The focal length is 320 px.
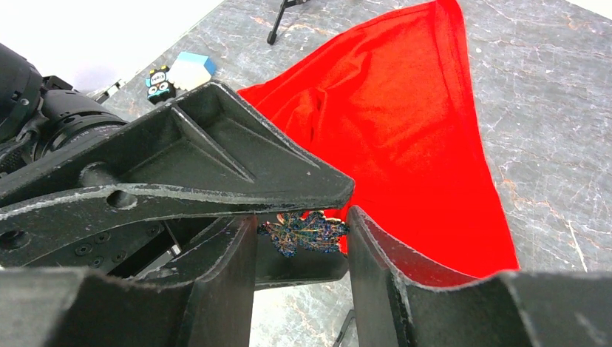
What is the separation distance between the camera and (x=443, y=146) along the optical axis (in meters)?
0.44

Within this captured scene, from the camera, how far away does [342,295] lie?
1.322 feet

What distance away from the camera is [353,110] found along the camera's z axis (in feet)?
1.59

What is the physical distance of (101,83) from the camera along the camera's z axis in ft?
2.28

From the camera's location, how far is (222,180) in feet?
0.40

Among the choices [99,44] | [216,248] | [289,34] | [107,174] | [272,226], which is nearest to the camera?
[216,248]

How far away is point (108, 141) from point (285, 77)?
1.492ft

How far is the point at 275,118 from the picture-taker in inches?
18.09

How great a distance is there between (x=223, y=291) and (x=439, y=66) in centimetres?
50.4

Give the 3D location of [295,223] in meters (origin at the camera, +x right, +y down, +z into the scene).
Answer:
(-0.005, 0.022, 0.139)

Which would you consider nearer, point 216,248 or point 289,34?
point 216,248

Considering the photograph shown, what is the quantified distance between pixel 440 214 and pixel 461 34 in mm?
296

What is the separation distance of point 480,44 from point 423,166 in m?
0.23

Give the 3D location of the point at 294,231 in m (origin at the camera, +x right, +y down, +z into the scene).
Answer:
(-0.005, 0.025, 0.140)

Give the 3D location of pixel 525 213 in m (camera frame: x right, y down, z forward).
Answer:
(0.271, 0.049, 0.390)

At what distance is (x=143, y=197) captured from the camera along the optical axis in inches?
4.36

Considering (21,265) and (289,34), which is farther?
(289,34)

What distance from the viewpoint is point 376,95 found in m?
0.49

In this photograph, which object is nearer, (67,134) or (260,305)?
(67,134)

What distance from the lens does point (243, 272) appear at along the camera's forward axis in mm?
107

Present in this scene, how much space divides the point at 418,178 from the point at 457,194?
5.2 centimetres

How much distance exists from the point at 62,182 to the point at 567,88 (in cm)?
56.5

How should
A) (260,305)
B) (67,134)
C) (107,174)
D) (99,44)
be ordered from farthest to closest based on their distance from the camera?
(99,44) → (260,305) → (67,134) → (107,174)
